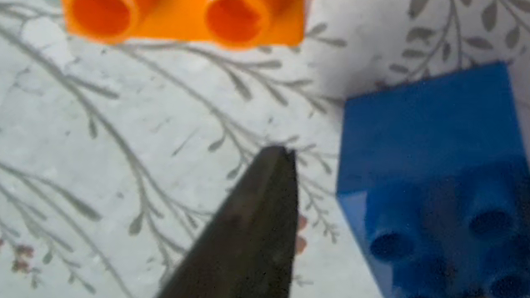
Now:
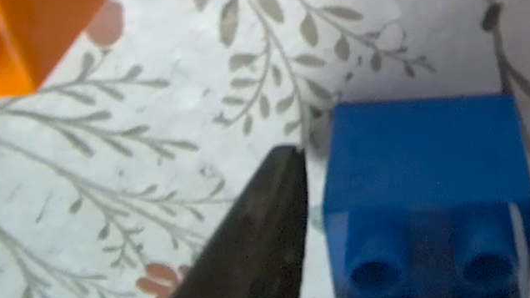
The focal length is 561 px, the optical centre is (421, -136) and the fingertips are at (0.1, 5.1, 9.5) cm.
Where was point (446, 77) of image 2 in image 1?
out of view
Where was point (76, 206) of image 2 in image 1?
[216, 145]
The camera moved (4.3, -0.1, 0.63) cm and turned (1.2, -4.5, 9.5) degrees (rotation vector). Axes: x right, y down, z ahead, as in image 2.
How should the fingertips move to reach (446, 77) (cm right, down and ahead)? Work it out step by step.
Same point in image 1: out of view, so can't triangulate
Depth by eye: about 9.8 cm
Right of the camera: about 0.4 cm
Down from the camera: about 3.5 cm
Offset = (right, down, depth) - fingertips = (0.4, 3.5, 9.8) - (0.1, 5.1, 9.5) = (0.3, -1.6, 0.3) cm
Would closing now pinch that exact spot? maybe
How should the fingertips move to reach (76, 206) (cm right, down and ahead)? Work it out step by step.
Same point in image 1: (216, 145)
Lens distortion: small
Corrected for the turn = (216, 145) rotated by (-1.2, 4.5, -9.5) degrees = (312, 180)
Parallax in x = 312 - 76 = 236 px
Pixels from centre = 312 - 421 = -109 px
Depth = (focal length * move right - pixels from centre * move ahead) / parallax = (561 * 4.3 - (-109) * 0.63) / 236 = (2412.3 - (-68.67)) / 236 = 2480.97 / 236 = 10.5 cm
Right of the camera: about -6.5 cm
Down from the camera: about 6.0 cm
Offset = (right, down, depth) - fingertips = (-6.5, 6.0, 10.5) - (0.1, 5.1, 9.5) = (-6.6, 0.9, 1.0) cm
Would closing now pinch that exact spot? no
